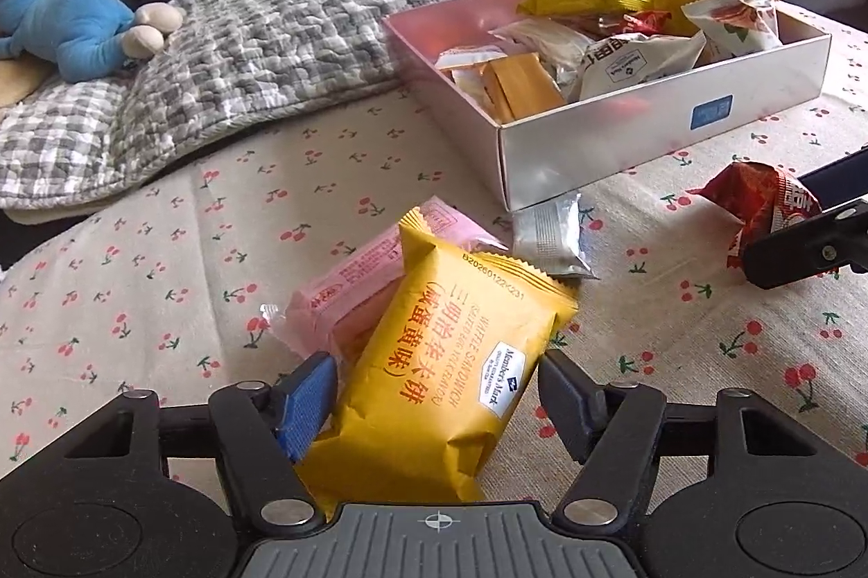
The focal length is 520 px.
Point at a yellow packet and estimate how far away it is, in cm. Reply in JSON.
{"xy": [437, 381], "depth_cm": 13.4}
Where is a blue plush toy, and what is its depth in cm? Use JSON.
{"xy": [59, 18], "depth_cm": 48.2}
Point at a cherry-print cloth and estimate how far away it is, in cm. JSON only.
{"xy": [152, 294], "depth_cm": 25.2}
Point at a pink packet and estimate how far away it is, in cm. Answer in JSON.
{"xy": [333, 315], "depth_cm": 18.6}
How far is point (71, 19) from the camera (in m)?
0.486
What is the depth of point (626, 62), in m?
0.234
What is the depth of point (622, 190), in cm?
23.5
